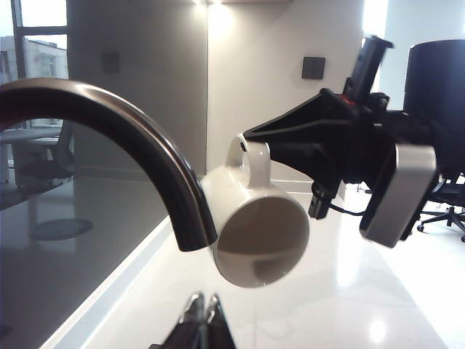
Is the mug near (260,223) at a distance of less than 10 centimeters from the tips of the gripper fingers? -> no
What's the distance between the gripper's fingertips and the curved spout near (86,105)? Tell me briefly. -> The distance separating the curved spout near (86,105) from the fingertips is 13.0 centimeters.
